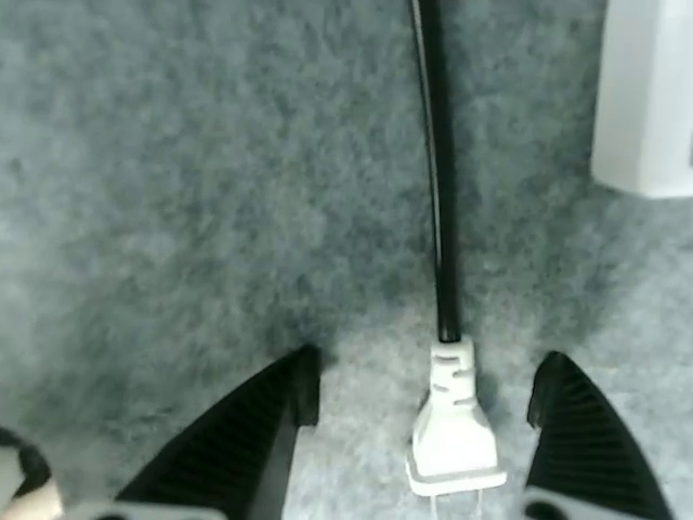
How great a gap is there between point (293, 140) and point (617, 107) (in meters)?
0.06

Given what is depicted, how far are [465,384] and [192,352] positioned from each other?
0.06 metres

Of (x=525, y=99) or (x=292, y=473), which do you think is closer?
(x=525, y=99)

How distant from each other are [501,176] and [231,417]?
2.86 inches

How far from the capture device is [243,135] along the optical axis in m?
0.10

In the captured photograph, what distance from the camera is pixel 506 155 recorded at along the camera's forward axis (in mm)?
102

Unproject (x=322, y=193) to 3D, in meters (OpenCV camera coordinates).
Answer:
(-0.008, -0.014, 0.101)

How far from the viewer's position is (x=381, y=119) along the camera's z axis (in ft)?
0.32

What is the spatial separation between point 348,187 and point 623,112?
54 millimetres

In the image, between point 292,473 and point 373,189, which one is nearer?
point 373,189

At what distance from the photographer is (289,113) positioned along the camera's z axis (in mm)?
95

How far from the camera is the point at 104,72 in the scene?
0.09 meters

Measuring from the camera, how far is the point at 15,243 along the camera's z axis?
9.8 cm

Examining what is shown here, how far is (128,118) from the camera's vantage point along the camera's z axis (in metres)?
0.09

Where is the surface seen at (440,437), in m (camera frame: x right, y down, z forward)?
(0.019, 0.041, 0.114)

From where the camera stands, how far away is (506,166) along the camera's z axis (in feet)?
0.34

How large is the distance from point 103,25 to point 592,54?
9.2 centimetres

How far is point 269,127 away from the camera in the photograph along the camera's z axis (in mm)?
96

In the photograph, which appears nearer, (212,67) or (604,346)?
(212,67)

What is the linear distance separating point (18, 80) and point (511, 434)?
0.14 metres

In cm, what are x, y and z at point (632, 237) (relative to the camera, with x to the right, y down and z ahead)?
(6.3, -0.5, 11.2)
